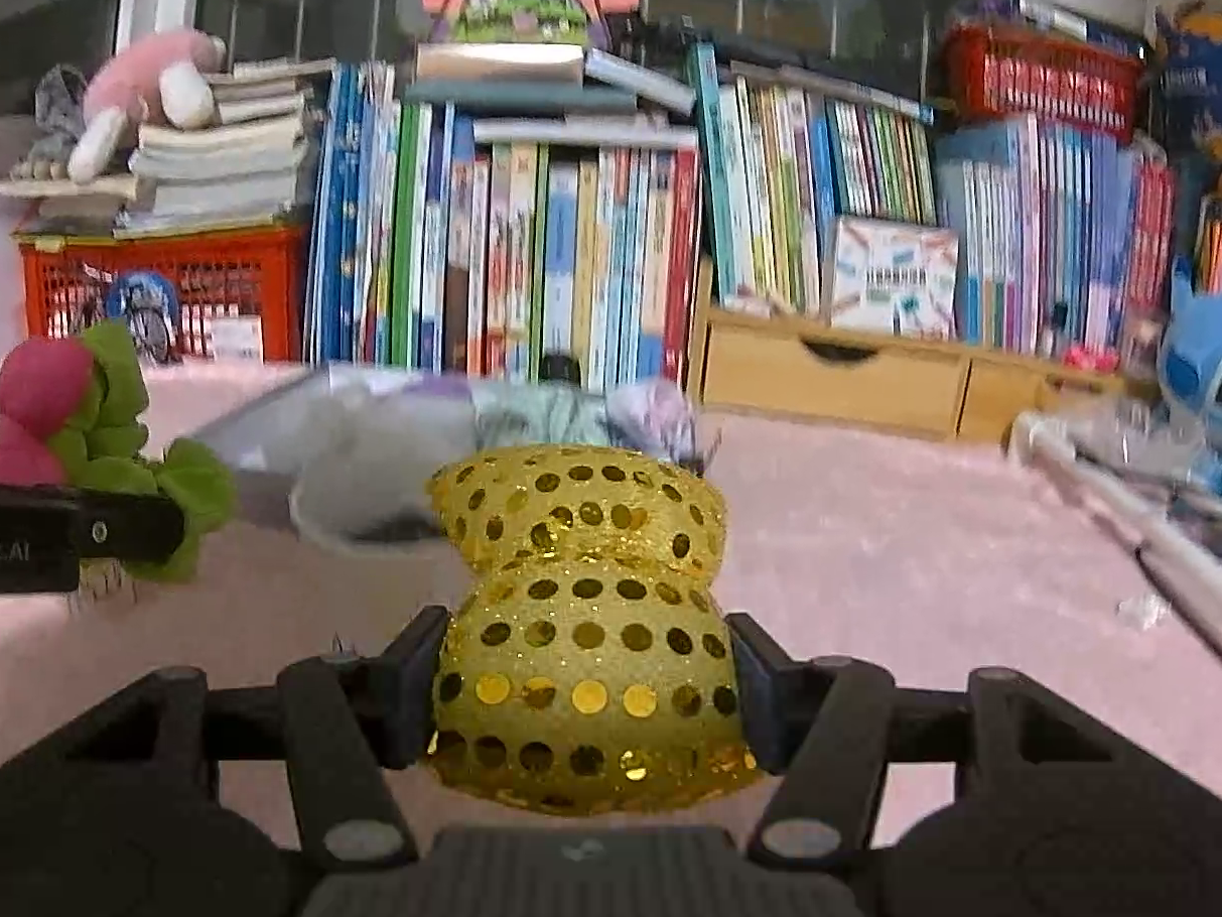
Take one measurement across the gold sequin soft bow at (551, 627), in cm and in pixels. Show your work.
Real size ~ 4.7 cm
Edges: (447, 628), (726, 626)
Size in the image = sqrt((726 - 447)**2 + (628 - 626)**2) = 279 px
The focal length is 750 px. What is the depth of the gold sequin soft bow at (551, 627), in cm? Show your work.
Depth = focal length * real size / size in the image = 750 * 4.7 / 279 = 12.6 cm
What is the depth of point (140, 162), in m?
0.601
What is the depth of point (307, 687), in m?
0.085
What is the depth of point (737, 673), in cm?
11.4
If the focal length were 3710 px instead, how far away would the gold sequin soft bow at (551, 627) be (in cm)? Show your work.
Depth = focal length * real size / size in the image = 3710 * 4.7 / 279 = 62.5 cm
